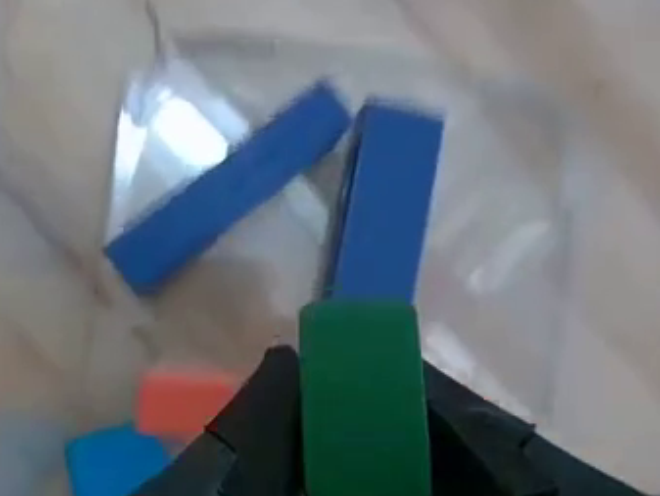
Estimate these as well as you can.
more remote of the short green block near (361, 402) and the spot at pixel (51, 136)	The spot at pixel (51, 136).
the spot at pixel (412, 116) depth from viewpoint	18.9 centimeters.
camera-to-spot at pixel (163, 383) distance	15.3 centimeters.
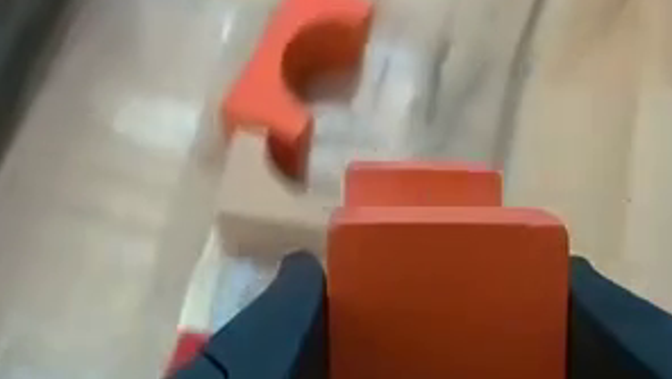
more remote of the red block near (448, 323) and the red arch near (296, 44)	The red arch.
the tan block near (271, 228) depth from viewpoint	22.9 centimeters.
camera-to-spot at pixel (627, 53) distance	29.7 centimeters.
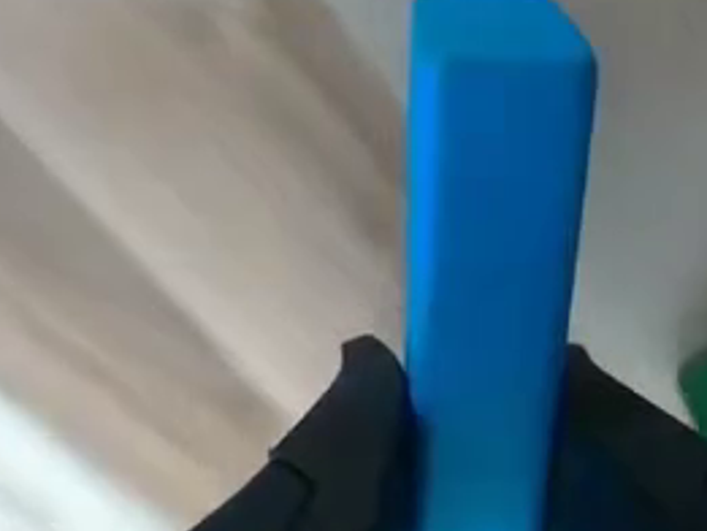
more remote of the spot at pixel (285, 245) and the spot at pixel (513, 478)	The spot at pixel (285, 245).
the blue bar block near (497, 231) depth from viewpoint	7.4 centimeters.
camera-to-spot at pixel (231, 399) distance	13.7 centimeters.
